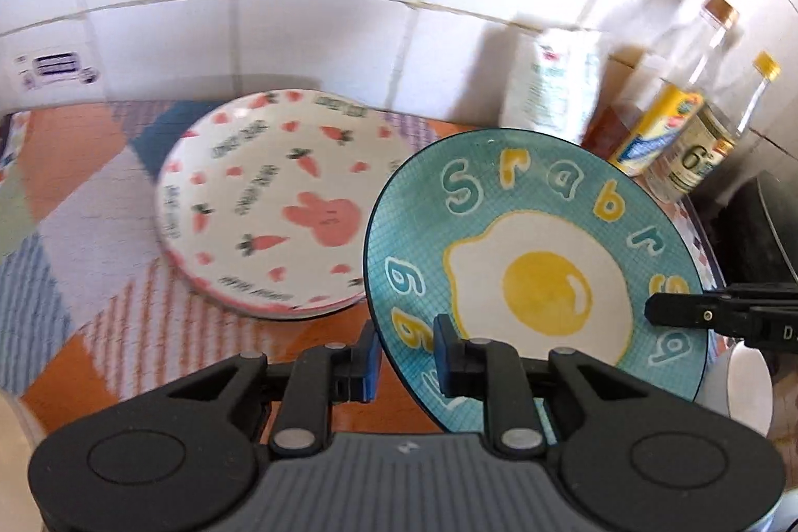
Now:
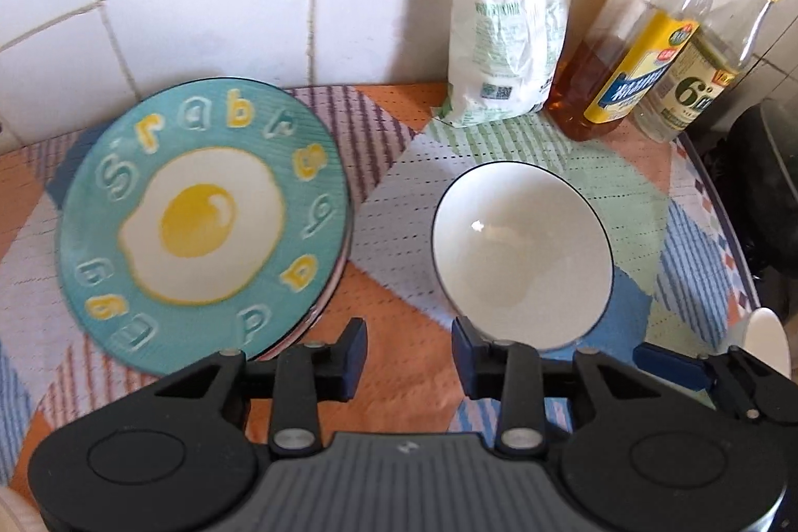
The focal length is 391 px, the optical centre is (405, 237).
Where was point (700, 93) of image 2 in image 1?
[702, 159]
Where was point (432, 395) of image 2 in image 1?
hidden
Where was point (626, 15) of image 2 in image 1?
[646, 89]
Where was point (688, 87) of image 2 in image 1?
[692, 154]
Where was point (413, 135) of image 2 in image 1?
hidden
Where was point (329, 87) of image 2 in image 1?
[402, 115]
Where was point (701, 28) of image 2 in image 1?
[707, 103]
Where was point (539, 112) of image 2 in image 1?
hidden
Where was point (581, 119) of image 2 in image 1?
hidden
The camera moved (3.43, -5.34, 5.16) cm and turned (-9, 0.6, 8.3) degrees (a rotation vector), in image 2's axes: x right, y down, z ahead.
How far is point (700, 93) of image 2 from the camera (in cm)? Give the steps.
Same point in image 1: (702, 159)
Lens distortion: too large to triangulate
Depth ≈ 29.0 cm
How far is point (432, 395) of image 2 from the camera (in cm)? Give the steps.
Same point in image 1: hidden, so can't triangulate
Depth ≈ 23.0 cm
